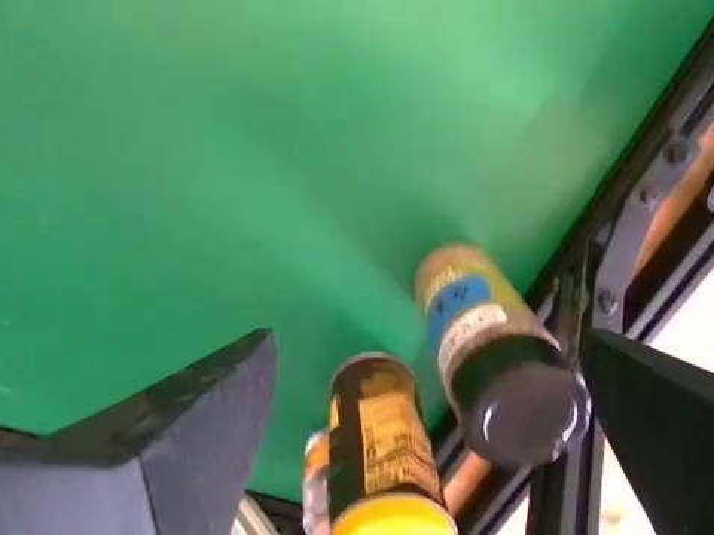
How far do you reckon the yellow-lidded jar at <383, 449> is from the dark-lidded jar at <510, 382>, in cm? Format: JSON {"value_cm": 7.6}
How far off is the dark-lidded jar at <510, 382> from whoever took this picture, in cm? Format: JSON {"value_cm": 16.5}
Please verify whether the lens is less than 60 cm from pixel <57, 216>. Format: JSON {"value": true}
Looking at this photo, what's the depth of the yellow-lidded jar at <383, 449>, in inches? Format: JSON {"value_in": 8.4}
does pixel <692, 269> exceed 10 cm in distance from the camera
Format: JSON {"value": true}
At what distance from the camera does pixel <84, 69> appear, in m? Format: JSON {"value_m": 0.220}
